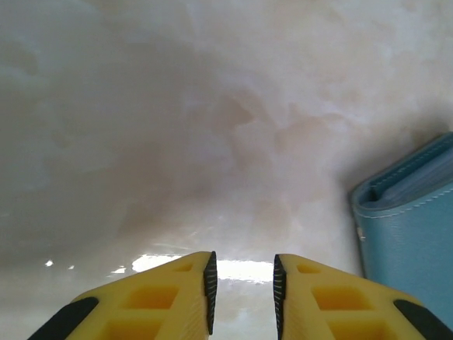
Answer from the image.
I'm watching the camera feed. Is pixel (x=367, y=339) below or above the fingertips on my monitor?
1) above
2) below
2) below
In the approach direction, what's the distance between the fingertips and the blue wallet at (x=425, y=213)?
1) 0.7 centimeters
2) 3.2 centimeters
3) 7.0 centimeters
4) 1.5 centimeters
2) 3.2 centimeters
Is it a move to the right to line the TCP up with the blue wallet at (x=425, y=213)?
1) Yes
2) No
1) Yes
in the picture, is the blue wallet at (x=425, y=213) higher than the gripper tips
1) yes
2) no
1) yes
